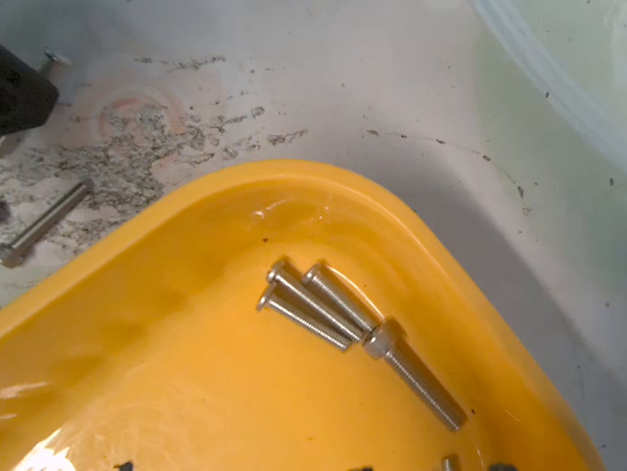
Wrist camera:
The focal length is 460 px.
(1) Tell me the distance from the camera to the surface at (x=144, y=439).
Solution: 0.183 metres
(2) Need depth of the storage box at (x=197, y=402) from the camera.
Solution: 0.185 metres
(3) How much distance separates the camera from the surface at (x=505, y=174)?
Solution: 0.202 metres
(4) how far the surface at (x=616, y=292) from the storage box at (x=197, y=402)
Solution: 0.184 metres
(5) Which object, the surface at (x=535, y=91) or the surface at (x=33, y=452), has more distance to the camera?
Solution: the surface at (x=535, y=91)
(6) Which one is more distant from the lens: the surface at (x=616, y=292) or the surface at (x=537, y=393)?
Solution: the surface at (x=616, y=292)
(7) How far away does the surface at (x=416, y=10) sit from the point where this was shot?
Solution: 0.217 metres
